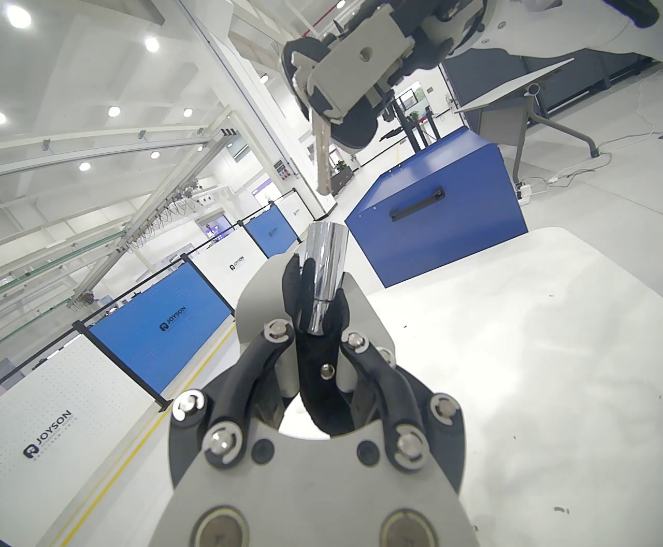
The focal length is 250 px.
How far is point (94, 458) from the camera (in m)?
2.44
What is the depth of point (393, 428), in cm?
6.3
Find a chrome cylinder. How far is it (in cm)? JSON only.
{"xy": [328, 238], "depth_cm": 11.8}
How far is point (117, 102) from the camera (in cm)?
384.8
